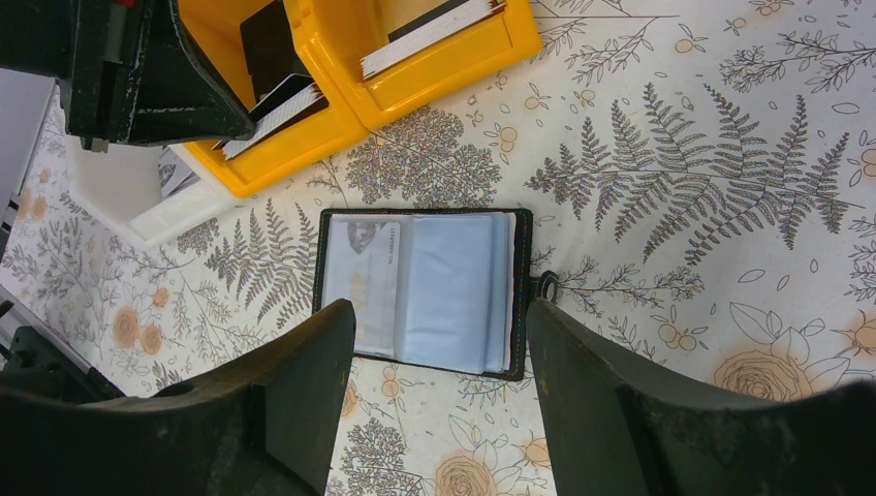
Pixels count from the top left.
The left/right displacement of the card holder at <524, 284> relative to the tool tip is 5.0 cm right.
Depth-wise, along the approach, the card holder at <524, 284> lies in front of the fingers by 7.5 cm.
